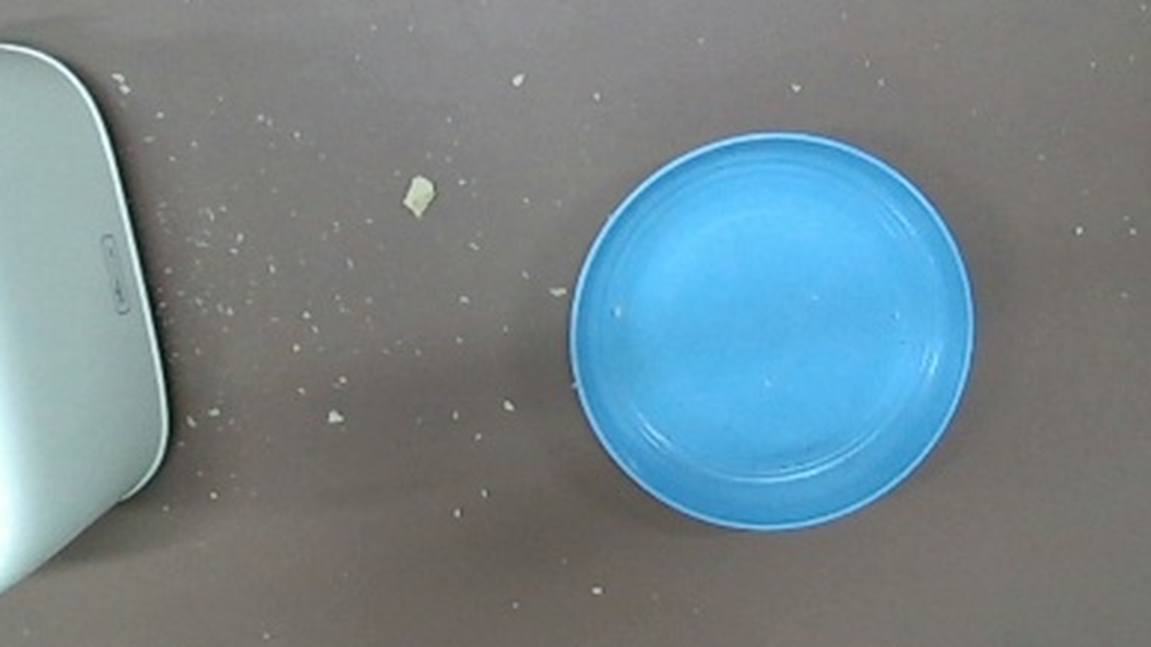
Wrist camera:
If the blue plate near (772, 313) were pushed to the right in the image, would it end up nearer the photo's centre?
A) yes
B) no
Answer:
B
Which side edge, right or left, would the blue plate near (772, 313) leave the frame through if it took the shortest horizontal path out?
A) left
B) right
Answer:
B
